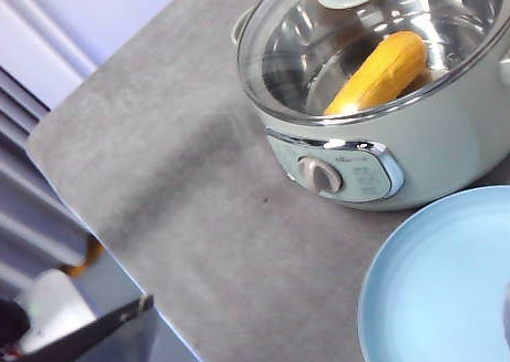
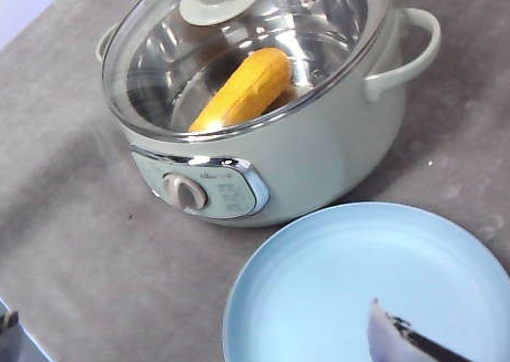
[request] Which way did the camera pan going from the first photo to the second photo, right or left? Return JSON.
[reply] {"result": "right"}
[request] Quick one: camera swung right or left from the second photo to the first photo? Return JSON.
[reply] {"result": "left"}
